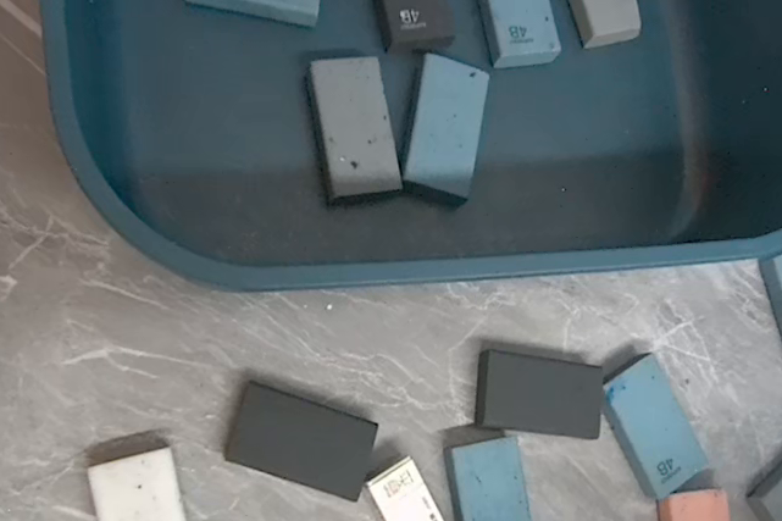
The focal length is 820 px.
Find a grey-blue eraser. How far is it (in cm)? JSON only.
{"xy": [450, 97], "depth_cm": 28.7}
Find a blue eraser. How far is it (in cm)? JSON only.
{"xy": [645, 411], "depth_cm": 29.7}
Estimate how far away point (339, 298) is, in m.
0.282
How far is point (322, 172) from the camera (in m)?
0.280
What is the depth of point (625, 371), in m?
0.300
